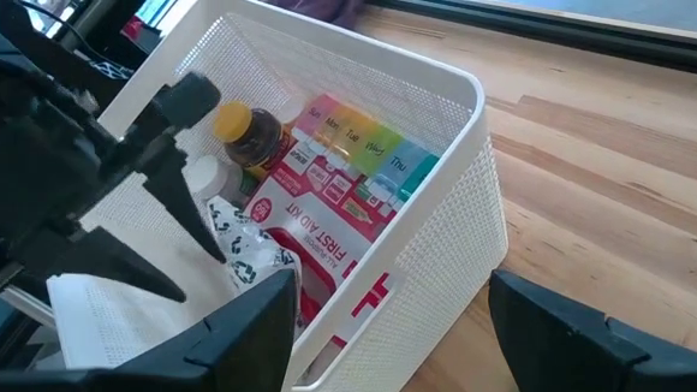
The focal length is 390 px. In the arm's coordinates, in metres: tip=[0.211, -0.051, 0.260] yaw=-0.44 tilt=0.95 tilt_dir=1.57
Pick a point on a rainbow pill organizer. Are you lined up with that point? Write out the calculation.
Rainbow pill organizer: at (361, 146)
Spot straight below the gripper: (542, 368)
Gap right in the image ≈ -0.106 m
Gap up in the image ≈ 0.190 m
Image right, in the arm's axes = (cos(yaw), sin(yaw)) = (cos(-0.44), sin(-0.44)) = (0.905, -0.426)
Image up, in the arm's axes = (-sin(yaw), cos(yaw)) = (0.426, 0.905)
Move = gap right × image right + gap up × image up = -0.106 × (0.905, -0.426) + 0.190 × (0.426, 0.905) = (-0.015, 0.217) m
New position = tip + move = (0.211, -0.051) + (-0.015, 0.217) = (0.196, 0.166) m
Length of the move = √((-0.015)² + 0.217²) = 0.218 m
Lined up (within 0.02 m)? 0.218 ≥ 0.02, so no
